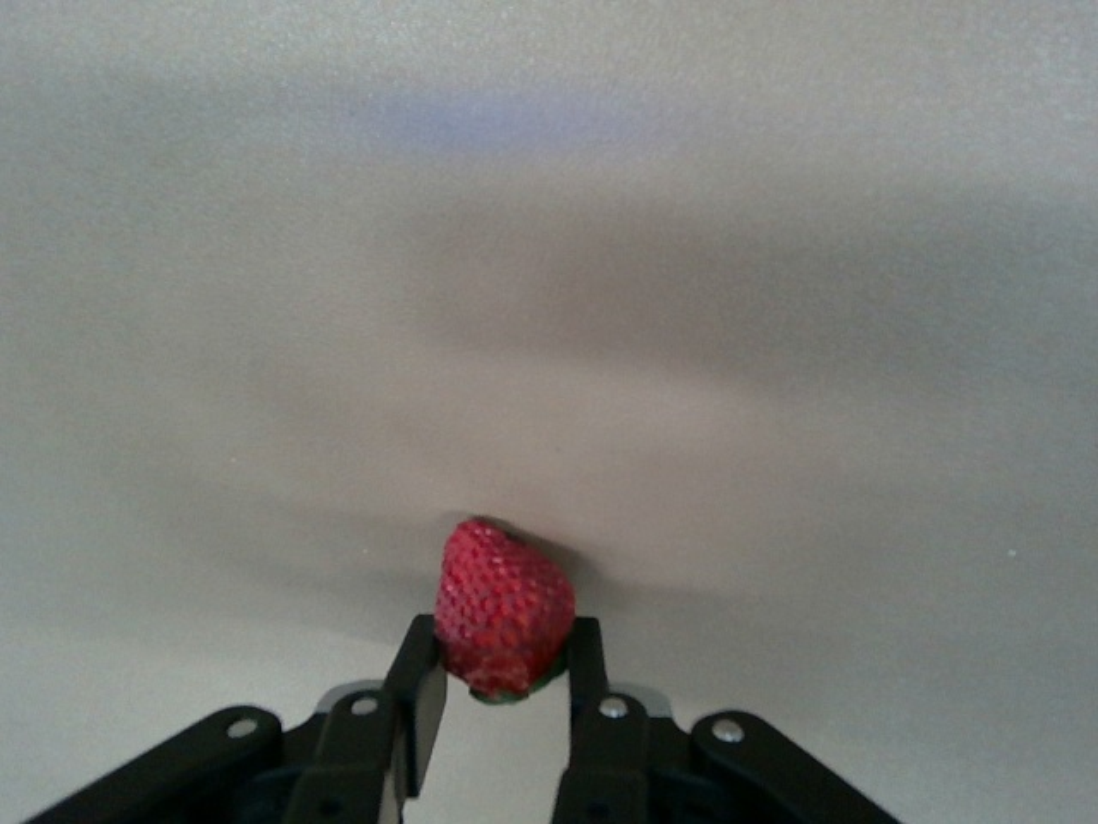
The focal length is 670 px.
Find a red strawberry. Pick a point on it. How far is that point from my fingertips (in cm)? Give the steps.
Where the fingertips would meet: pixel (509, 656), depth ≈ 16.4 cm
Red strawberry: pixel (505, 608), depth ≈ 13.8 cm
Ahead = object depth - fingertip depth = 13.8 - 16.4 = -2.6 cm
Right of the fingertips ≈ 0.1 cm
Down from the fingertips ≈ -1.9 cm
Total distance = √(ahead² + right² + down²) = √((-2.6)² + 0.1² + (-1.9)²) = 3.2 cm
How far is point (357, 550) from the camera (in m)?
0.163
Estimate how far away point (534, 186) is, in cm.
12.5
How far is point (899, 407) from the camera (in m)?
0.135
